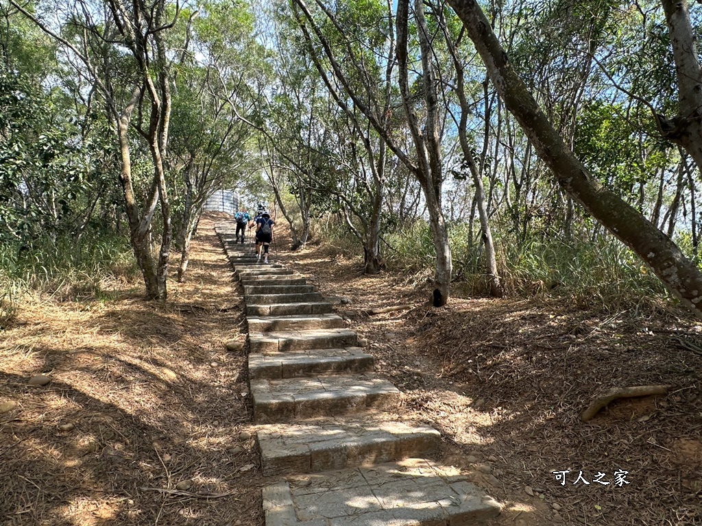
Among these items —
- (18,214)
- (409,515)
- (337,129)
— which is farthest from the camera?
(337,129)

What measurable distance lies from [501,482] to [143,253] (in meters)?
4.80

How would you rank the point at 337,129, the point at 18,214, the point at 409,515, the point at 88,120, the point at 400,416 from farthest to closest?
the point at 337,129 > the point at 88,120 > the point at 18,214 > the point at 400,416 > the point at 409,515

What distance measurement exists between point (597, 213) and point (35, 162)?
5779mm

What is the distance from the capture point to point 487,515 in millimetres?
2293

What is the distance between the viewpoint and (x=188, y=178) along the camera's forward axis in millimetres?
9773

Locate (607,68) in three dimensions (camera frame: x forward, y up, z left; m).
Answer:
(5.72, 2.96, -3.90)

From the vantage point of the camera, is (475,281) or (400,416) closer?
(400,416)

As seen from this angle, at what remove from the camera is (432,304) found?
5367mm

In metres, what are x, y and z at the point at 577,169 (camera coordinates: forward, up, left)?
(2.29, 0.57, -1.37)

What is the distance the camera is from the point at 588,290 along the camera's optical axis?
13.0 feet

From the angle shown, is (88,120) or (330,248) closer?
(88,120)

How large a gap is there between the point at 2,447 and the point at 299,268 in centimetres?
825

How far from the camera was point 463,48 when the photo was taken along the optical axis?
8844 millimetres

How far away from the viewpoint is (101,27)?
7.79 m

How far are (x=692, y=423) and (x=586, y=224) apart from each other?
4.44 metres

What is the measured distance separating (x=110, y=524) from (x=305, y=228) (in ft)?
40.2

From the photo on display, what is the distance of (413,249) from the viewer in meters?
8.01

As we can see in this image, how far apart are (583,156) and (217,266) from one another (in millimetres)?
8785

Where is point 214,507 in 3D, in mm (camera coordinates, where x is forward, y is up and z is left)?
(2322, -1510, 843)

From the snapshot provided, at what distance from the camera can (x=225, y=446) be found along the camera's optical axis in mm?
2869

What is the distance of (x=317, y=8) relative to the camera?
8.39 metres

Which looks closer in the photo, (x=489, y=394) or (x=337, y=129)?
(x=489, y=394)
